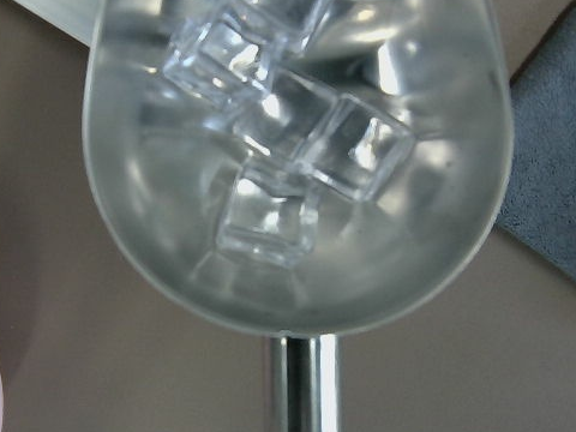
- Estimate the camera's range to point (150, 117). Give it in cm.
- 18.9 cm
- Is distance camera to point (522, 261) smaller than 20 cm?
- no
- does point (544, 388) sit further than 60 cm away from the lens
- no
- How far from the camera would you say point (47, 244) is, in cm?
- 31.6 cm
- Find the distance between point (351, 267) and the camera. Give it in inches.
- 6.8 in
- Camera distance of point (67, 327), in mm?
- 330 mm
